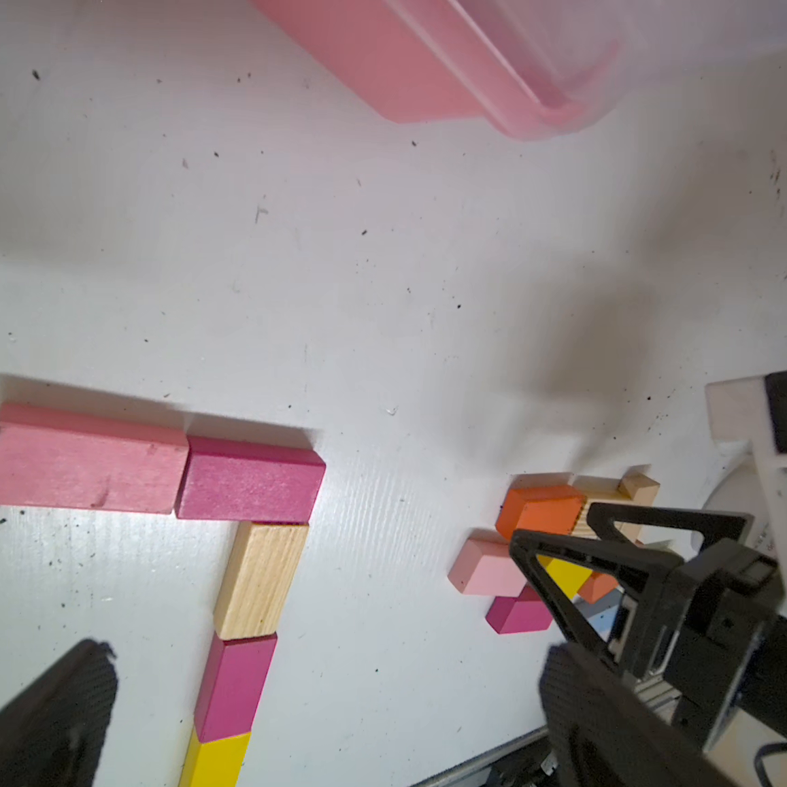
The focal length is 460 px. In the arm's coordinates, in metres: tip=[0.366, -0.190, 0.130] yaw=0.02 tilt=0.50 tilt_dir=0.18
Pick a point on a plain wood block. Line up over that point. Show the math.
Plain wood block: pixel (267, 545)
Spot straight below the gripper: (208, 455)
Error right in the image ≈ 0.021 m
Error up in the image ≈ -0.049 m
Image right, in the arm's axes = (cos(yaw), sin(yaw)) = (cos(0.02), sin(0.02)) = (1.000, 0.020)
Image up, in the arm's axes = (-sin(yaw), cos(yaw)) = (-0.020, 1.000)
Move = error right · image right + error up · image up = 0.021 · (1.000, 0.020) + (-0.049) · (-0.020, 1.000) = (0.022, -0.049) m
Target = tip + move = (0.366, -0.190) + (0.022, -0.049) = (0.388, -0.239) m
Length of the move = √(0.022² + (-0.049)²) = 0.054 m
Lined up before the move (within 0.02 m)? 0.054 ≥ 0.02, so no
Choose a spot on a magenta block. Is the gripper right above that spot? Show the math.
Magenta block: pixel (245, 480)
Spot straight below the gripper: (208, 455)
Error right in the image ≈ 0.013 m
Error up in the image ≈ -0.013 m
Image right, in the arm's axes = (cos(yaw), sin(yaw)) = (cos(0.02), sin(0.02)) = (1.000, 0.020)
Image up, in the arm's axes = (-sin(yaw), cos(yaw)) = (-0.020, 1.000)
Move = error right · image right + error up · image up = 0.013 · (1.000, 0.020) + (-0.013) · (-0.020, 1.000) = (0.013, -0.013) m
Target = tip + move = (0.366, -0.190) + (0.013, -0.013) = (0.379, -0.203) m
Length of the move = √(0.013² + (-0.013)²) = 0.018 m
Lined up (within 0.02 m)? 0.018 < 0.02, so yes
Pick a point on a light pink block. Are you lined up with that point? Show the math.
Light pink block: pixel (485, 571)
Spot straight below the gripper: (208, 455)
Error right in the image ≈ 0.162 m
Error up in the image ≈ -0.117 m
Image right, in the arm's axes = (cos(yaw), sin(yaw)) = (cos(0.02), sin(0.02)) = (1.000, 0.020)
Image up, in the arm's axes = (-sin(yaw), cos(yaw)) = (-0.020, 1.000)
Move = error right · image right + error up · image up = 0.162 · (1.000, 0.020) + (-0.117) · (-0.020, 1.000) = (0.164, -0.114) m
Target = tip + move = (0.366, -0.190) + (0.164, -0.114) = (0.530, -0.304) m
Length of the move = √(0.164² + (-0.114)²) = 0.200 m
Lined up (within 0.02 m)? 0.200 ≥ 0.02, so no
